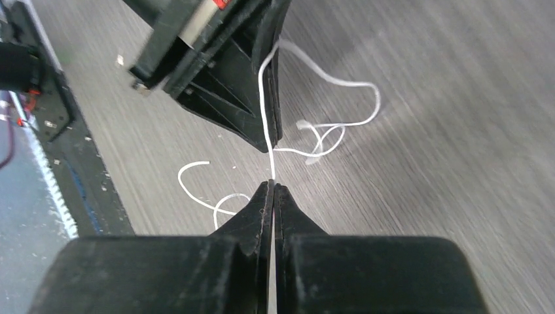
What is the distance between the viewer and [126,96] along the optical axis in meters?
0.333

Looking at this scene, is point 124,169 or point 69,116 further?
point 69,116

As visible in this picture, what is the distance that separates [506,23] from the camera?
7.17 inches

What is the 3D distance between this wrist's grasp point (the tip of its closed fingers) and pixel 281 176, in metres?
0.109

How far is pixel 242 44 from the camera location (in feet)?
0.479

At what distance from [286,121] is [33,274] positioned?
500 mm

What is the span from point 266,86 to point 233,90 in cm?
2.3

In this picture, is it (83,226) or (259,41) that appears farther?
(83,226)

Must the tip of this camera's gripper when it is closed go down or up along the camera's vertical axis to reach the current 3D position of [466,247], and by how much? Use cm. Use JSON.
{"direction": "down", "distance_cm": 4.8}

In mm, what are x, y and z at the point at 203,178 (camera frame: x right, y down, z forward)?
(-80, 21, 296)

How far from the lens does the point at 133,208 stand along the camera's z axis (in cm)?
34.5

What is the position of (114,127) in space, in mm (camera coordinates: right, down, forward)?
(-204, -37, 347)

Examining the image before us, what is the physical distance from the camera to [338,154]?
23.5cm

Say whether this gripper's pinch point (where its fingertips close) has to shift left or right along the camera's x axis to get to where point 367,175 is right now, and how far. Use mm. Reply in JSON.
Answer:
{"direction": "right", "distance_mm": 74}

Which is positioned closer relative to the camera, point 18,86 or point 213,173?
point 213,173

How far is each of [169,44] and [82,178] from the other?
13.22 inches

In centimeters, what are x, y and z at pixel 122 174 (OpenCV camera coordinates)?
(-19.5, 2.0, 34.9)

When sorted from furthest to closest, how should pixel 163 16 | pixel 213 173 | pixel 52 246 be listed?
pixel 52 246
pixel 213 173
pixel 163 16

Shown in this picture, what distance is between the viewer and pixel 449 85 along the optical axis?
0.651 ft

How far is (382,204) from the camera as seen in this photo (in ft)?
0.737

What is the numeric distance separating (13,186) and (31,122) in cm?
12.9

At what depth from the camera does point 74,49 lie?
36.5 cm

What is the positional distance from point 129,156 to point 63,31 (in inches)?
7.86

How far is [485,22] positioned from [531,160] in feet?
0.315

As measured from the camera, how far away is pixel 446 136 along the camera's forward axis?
202 millimetres

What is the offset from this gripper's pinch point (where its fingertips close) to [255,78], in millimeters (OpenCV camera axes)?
(-10, -61, 9)

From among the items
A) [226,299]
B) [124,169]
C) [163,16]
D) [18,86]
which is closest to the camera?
[226,299]
